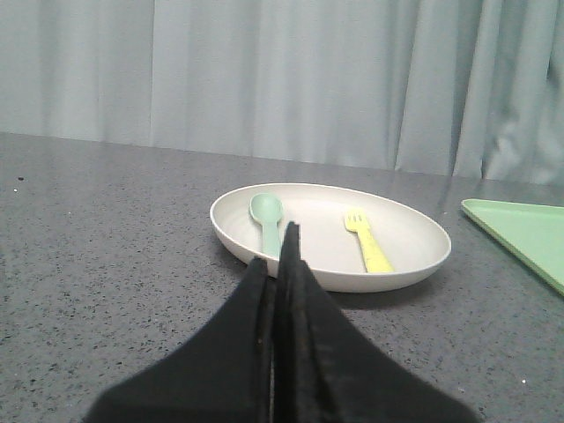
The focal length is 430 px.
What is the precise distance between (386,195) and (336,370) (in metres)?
0.581

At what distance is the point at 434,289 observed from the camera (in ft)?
1.206

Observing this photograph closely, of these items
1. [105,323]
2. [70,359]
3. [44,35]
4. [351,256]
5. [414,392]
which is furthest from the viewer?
[44,35]

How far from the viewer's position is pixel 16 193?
19.24 inches

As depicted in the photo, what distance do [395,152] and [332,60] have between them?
20.0 cm

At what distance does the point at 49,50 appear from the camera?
73.1 centimetres

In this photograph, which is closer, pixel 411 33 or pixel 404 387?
pixel 404 387

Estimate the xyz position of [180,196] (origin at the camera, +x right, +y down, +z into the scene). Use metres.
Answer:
(-0.127, 0.005, 0.535)

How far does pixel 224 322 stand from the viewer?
8.5cm

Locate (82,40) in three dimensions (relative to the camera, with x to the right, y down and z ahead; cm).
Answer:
(-33.3, -25.1, 72.5)

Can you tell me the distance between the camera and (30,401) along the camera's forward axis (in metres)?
0.215

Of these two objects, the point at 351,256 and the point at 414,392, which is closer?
the point at 414,392

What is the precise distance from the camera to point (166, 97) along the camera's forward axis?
2.469 feet

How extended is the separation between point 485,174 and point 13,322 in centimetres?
77.8

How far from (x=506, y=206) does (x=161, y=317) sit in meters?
0.497

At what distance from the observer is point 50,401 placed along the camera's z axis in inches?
8.50

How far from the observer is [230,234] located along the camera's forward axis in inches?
16.20

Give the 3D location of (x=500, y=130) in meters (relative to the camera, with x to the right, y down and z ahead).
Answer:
(0.396, -0.111, 0.791)

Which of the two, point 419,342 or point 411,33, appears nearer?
point 419,342

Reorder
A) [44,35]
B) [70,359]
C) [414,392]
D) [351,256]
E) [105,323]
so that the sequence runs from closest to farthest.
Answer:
[414,392], [70,359], [105,323], [351,256], [44,35]

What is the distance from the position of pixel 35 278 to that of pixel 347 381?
32.4 centimetres

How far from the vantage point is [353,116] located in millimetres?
768

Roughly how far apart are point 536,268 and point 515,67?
1.584 feet
